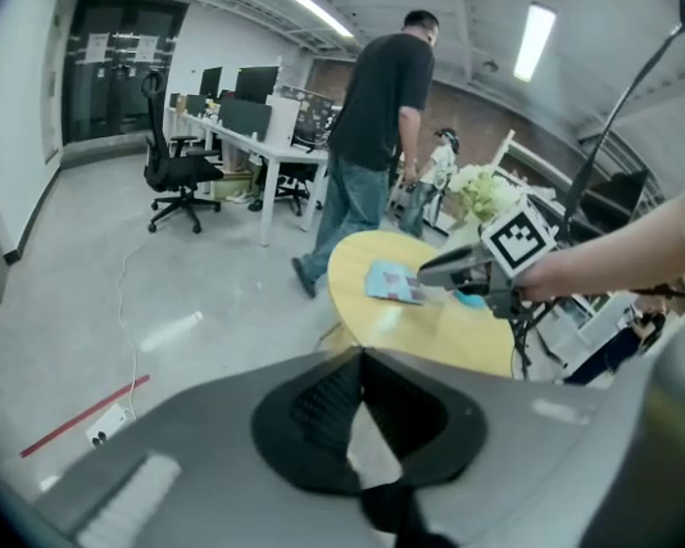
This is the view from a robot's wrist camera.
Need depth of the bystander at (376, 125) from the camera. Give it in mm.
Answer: Roughly 700 millimeters from the viewpoint.
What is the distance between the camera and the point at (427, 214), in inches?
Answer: Depth: 118.7 inches.
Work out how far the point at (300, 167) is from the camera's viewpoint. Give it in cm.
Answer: About 175.1 centimeters from the camera.
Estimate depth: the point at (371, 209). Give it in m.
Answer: 0.996 meters, roughly.
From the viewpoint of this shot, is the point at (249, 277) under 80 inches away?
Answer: yes
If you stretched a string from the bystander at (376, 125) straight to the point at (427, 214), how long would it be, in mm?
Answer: Estimated: 2682 millimeters.
